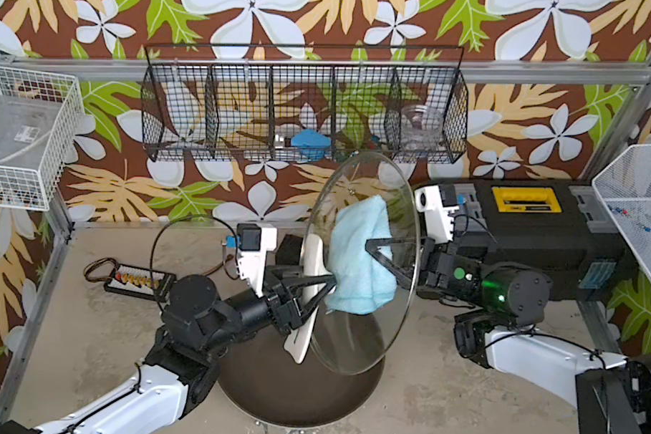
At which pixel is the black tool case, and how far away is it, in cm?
(566, 227), 99.9 cm
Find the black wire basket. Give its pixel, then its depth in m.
(274, 103), 0.986 m
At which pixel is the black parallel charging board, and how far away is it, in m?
(127, 280), 1.108 m
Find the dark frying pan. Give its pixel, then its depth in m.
(283, 394), 0.907 m
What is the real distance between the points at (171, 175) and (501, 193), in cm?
69.8
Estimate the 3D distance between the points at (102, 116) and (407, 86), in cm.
59.4
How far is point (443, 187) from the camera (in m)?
0.698
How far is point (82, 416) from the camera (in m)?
0.512
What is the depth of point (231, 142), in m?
1.110
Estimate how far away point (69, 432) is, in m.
0.484
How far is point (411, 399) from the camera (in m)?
0.956
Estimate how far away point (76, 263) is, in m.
1.166
